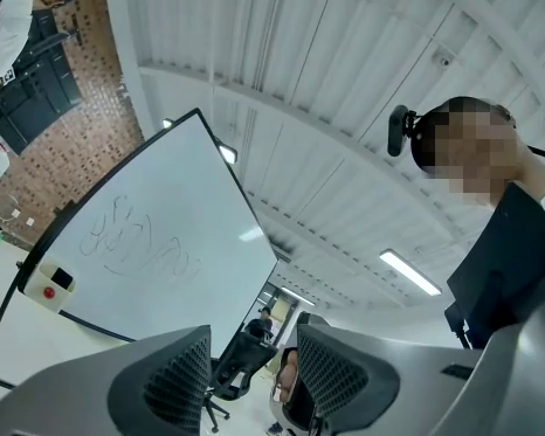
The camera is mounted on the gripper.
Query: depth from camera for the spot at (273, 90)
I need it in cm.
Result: 156.2
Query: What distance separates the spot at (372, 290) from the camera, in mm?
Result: 3380
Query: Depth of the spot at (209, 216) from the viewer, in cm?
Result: 77.8
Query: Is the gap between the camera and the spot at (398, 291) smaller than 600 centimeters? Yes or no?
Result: Yes.
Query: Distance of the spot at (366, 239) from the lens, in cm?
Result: 249.2
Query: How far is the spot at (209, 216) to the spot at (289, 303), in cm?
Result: 508.4
